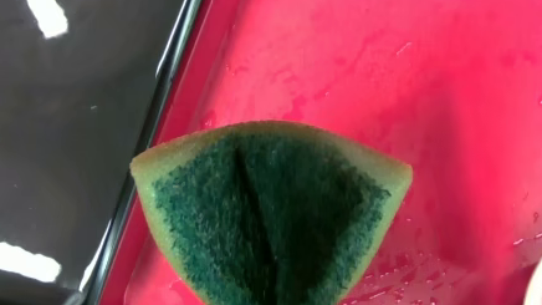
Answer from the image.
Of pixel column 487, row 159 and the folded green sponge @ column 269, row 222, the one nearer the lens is the folded green sponge @ column 269, row 222.
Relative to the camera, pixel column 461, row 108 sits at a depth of 0.211 m.
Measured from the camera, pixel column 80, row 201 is 0.192 m away.
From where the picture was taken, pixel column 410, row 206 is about 0.220 m away.
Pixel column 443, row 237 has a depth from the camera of 0.227 m.
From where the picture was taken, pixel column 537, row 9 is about 0.205 m away.
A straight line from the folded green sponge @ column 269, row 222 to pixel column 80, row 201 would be 0.144 m long.
